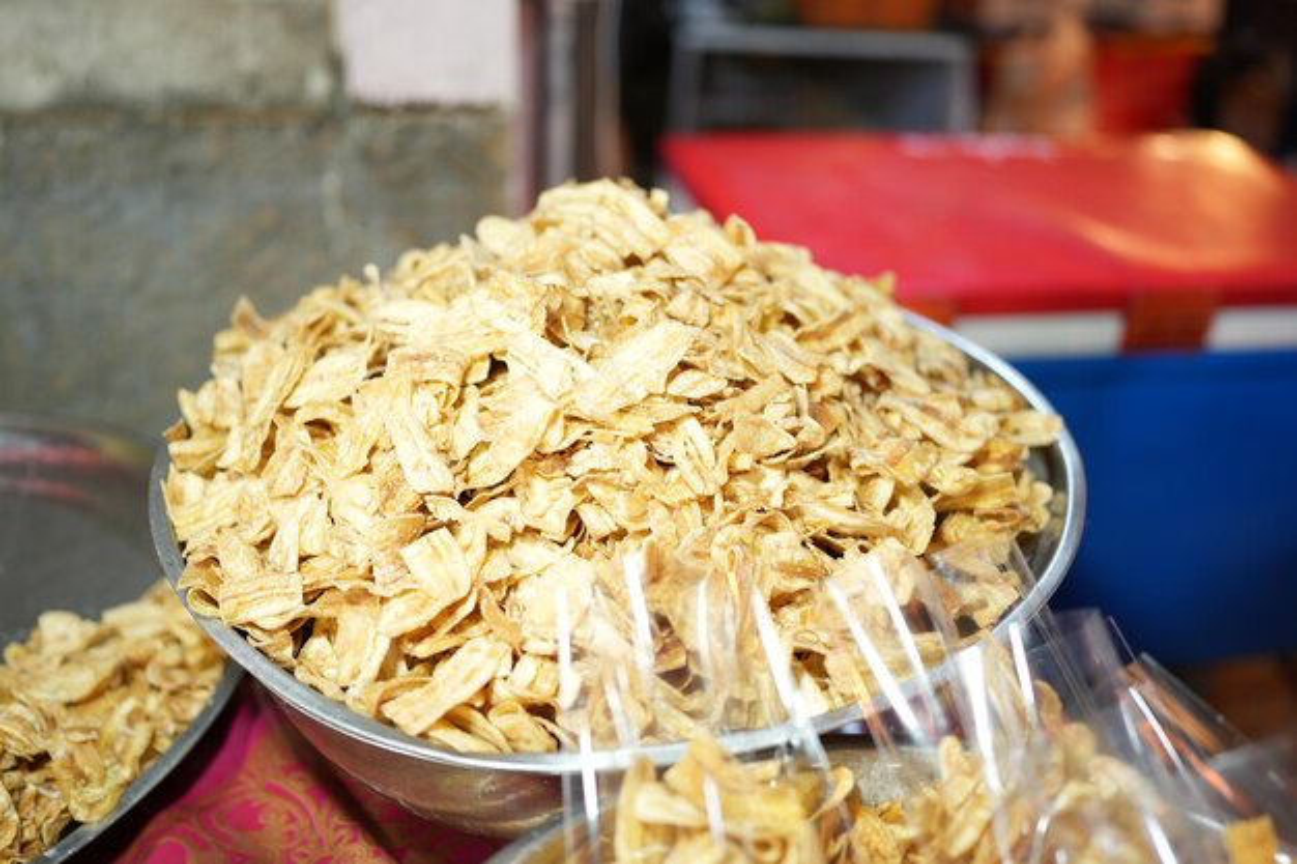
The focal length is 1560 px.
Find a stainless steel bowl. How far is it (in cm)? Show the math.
Position in the image: (539, 780)
Edge pixels: (315, 746), (1078, 531)
Apparent size = √((1078 - 315)² + (746 - 531)²) = 793 px
Actual size ≈ 42.0 cm
Distance = focal length × actual size / apparent size = 1560 × 42.0 / 793 = 82.6 cm
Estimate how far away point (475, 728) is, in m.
0.834
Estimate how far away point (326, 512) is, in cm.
90.3
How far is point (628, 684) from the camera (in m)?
0.819
